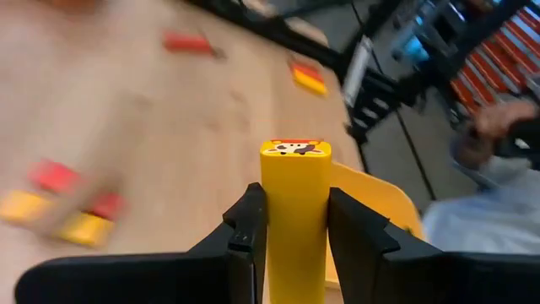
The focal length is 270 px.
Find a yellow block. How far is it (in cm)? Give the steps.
Pixel: (23, 207)
Endpoints: (19, 223), (30, 193)
Apparent size = √((30 - 19)² + (223 - 193)²) = 32 px
Real size ≈ 2.5 cm
Depth = focal length × real size / apparent size = 270 × 2.5 / 32 = 21.1 cm
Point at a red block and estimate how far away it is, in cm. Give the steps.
Pixel: (53, 176)
Endpoints: (47, 189), (59, 163)
Apparent size = √((59 - 47)² + (189 - 163)²) = 29 px
Real size ≈ 2.6 cm
Depth = focal length × real size / apparent size = 270 × 2.6 / 29 = 24.2 cm
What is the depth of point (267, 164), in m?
0.095
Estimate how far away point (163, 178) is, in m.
0.313
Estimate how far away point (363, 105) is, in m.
0.754
